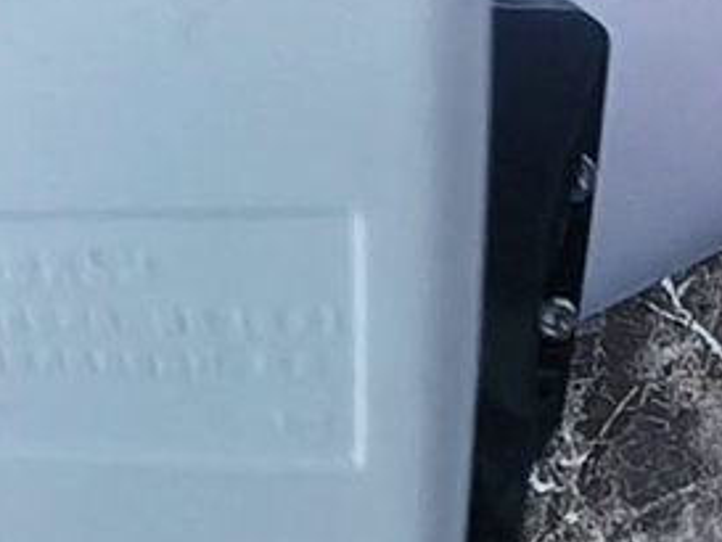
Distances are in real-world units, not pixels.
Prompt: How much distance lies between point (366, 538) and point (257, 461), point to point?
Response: approx. 0.4 inches

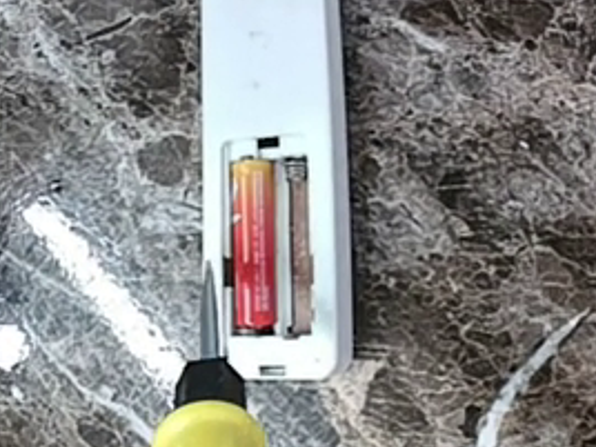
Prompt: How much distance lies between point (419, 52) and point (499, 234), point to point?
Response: approx. 2.2 inches

